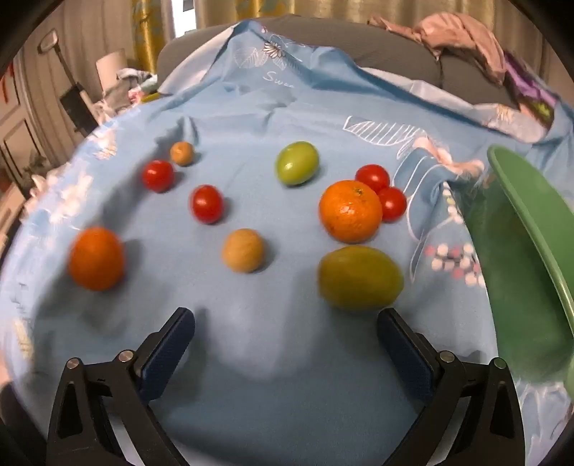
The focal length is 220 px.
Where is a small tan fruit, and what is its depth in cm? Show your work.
Location: (243, 250)
Edge pixels: (243, 228), (243, 272)
Apparent size = 272 - 228 = 44 px
Physical size ~ 2.5 cm
Distance from the camera = focal length * physical size / apparent size = 220 * 2.5 / 44 = 12.5 cm
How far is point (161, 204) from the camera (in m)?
0.174
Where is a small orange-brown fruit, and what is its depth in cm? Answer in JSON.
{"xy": [182, 153], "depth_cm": 19.7}
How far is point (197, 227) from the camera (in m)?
0.158
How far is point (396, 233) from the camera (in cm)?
15.0
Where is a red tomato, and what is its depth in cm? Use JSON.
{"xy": [207, 204], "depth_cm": 14.5}
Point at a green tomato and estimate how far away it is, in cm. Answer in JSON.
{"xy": [297, 162], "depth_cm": 16.7}
